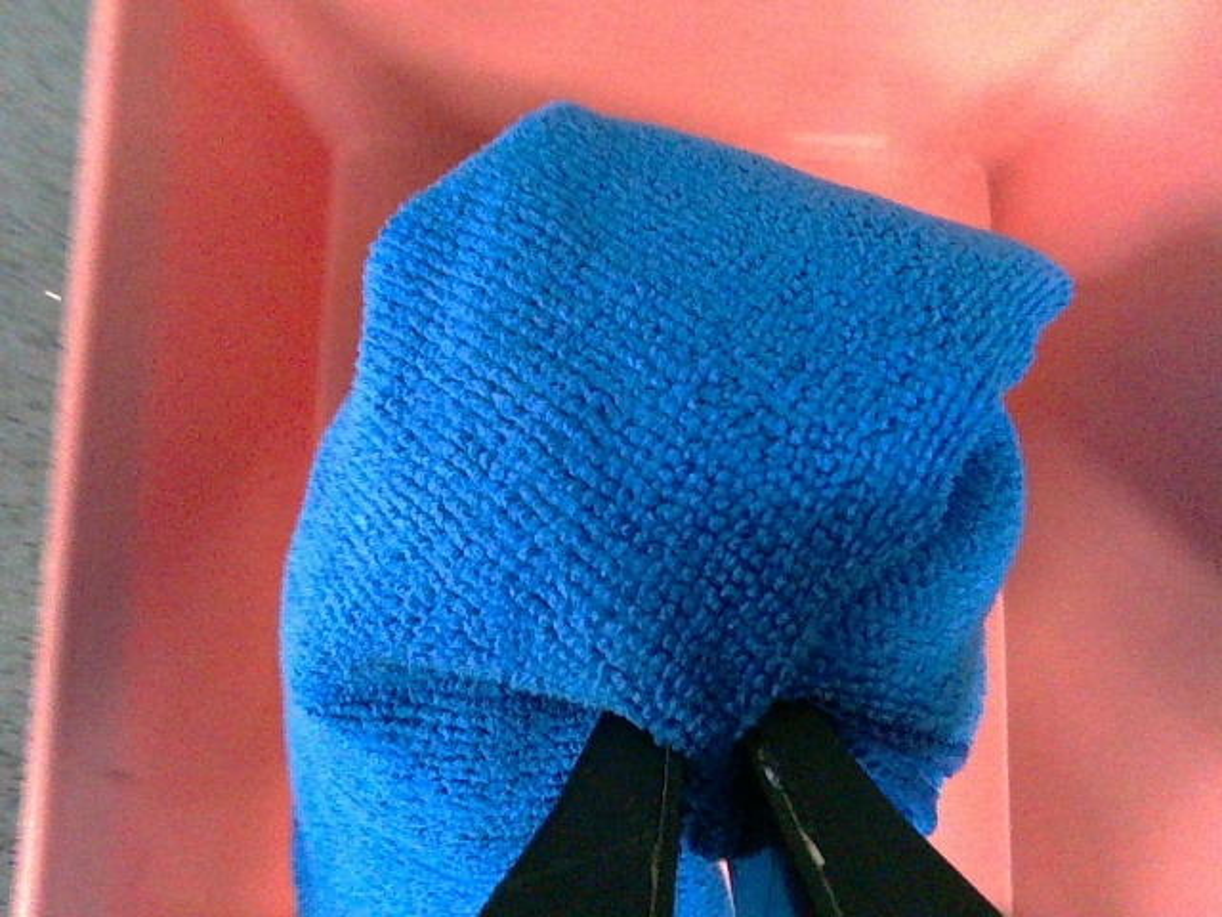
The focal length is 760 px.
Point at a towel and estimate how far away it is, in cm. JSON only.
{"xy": [669, 463], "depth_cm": 8.0}
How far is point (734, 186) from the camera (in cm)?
9.4
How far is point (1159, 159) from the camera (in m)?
0.16
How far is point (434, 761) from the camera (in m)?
0.09
